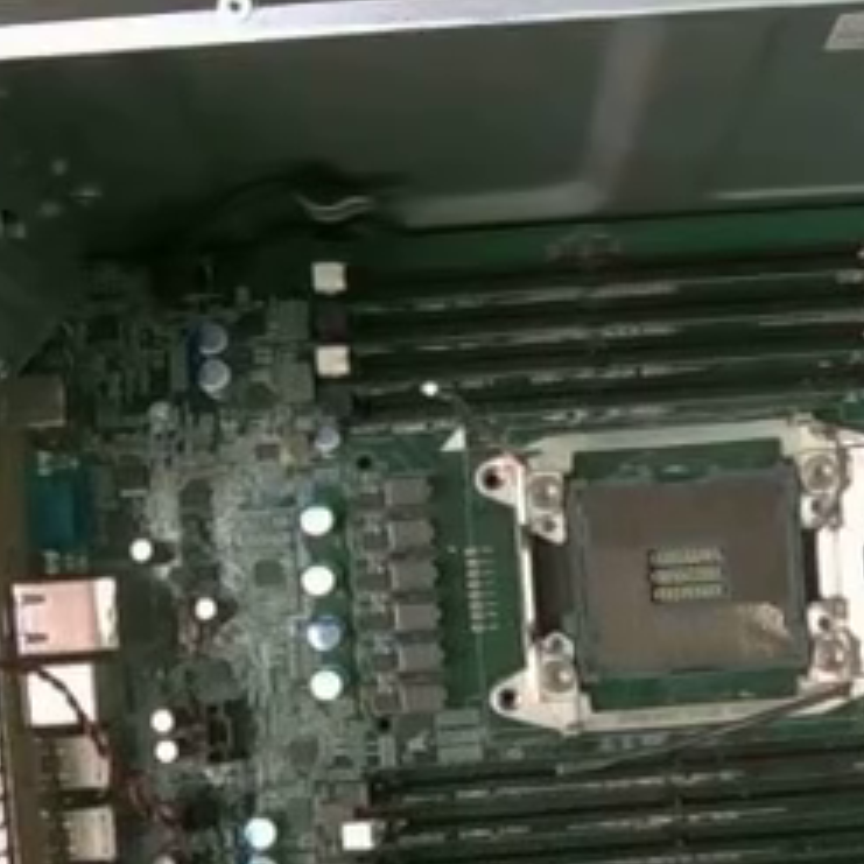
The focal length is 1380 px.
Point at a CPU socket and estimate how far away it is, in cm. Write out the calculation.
Location: (694, 557)
Edges: (674, 433), (693, 722)
Apparent size = sqrt((693 - 674)^2 + (722 - 433)^2) = 290 px
Real size ≈ 7.4 cm
Depth = focal length * real size / apparent size = 1380 * 7.4 / 290 = 35.2 cm
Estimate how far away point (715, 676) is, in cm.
35.2
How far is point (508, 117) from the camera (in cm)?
27.4
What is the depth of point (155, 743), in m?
0.349
